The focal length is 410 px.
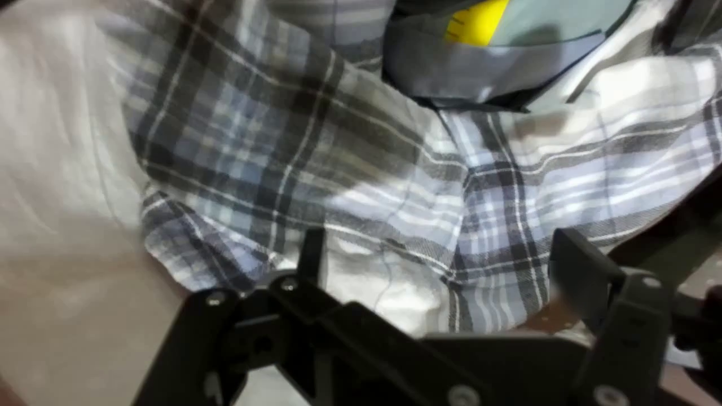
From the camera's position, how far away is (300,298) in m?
0.110

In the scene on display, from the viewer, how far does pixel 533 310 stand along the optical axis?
220 millimetres

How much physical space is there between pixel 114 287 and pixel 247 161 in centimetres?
6.6

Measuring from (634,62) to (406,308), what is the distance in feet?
0.503

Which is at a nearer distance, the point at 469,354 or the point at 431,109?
the point at 469,354

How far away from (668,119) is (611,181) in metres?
0.036

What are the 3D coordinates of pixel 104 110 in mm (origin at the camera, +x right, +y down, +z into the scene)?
(-97, -35, 155)

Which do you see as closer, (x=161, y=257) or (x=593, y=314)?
(x=593, y=314)

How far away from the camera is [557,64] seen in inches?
7.56

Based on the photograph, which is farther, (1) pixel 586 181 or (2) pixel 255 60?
(1) pixel 586 181

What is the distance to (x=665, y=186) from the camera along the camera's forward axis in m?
0.202

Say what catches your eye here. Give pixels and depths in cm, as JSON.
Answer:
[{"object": "checkered shirt", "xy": [225, 141], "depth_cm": 14.5}]

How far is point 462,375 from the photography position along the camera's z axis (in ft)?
0.241

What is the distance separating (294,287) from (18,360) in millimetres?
80

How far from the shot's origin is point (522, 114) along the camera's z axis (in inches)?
7.99

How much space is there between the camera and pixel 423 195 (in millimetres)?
181

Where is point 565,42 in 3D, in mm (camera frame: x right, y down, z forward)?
(90, -72, 184)

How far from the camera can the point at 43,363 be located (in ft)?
0.395
